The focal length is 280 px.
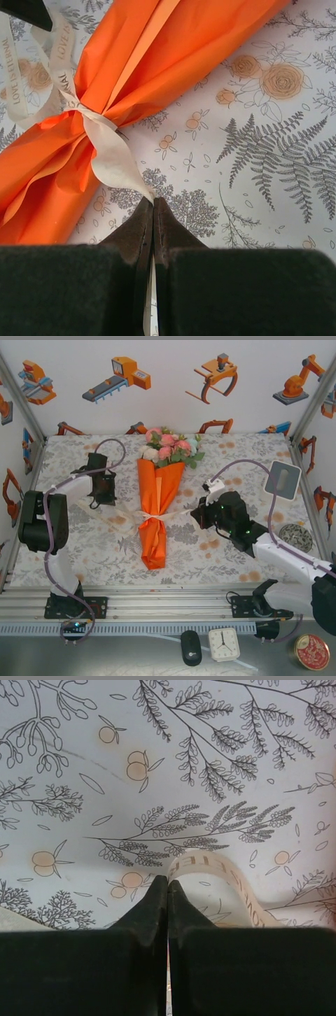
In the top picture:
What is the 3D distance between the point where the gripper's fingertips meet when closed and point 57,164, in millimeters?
132

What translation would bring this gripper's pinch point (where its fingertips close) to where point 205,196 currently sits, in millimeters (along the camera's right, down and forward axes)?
(44, 9, 121)

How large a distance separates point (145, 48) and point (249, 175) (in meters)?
0.15

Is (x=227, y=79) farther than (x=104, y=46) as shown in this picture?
Yes

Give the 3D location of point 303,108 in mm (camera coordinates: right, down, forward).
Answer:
(131, -57, 270)

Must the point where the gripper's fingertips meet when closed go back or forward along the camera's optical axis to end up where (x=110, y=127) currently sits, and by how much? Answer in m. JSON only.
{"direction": "forward", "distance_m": 0.111}

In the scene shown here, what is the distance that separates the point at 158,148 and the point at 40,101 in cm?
17.3

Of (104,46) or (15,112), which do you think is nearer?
(104,46)

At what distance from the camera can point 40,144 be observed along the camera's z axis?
0.797ft

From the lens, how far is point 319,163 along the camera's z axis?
0.26 meters

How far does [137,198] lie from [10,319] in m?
0.26

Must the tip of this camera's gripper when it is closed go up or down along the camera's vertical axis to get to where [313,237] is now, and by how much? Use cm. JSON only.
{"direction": "down", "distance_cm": 4.2}

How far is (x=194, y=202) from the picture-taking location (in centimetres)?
27.2

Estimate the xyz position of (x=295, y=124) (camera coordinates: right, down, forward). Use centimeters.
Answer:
(12.2, -4.1, 26.8)

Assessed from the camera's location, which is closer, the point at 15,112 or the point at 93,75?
the point at 93,75

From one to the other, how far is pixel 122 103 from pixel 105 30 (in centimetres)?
7.6

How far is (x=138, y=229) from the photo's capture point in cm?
9.6

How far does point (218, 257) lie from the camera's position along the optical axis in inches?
1.34

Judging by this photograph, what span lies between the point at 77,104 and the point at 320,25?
0.26 m

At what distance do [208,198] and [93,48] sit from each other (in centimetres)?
18.6

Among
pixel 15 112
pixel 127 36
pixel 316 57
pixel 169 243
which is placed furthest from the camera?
pixel 15 112

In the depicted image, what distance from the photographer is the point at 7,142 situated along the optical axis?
34.1cm

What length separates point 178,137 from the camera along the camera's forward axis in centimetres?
29.1

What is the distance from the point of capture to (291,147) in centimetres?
26.4

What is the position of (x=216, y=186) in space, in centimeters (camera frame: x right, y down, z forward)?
(4.6, 1.8, 27.1)

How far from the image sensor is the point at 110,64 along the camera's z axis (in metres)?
0.26

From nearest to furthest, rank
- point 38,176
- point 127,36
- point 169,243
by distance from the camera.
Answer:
point 169,243, point 38,176, point 127,36
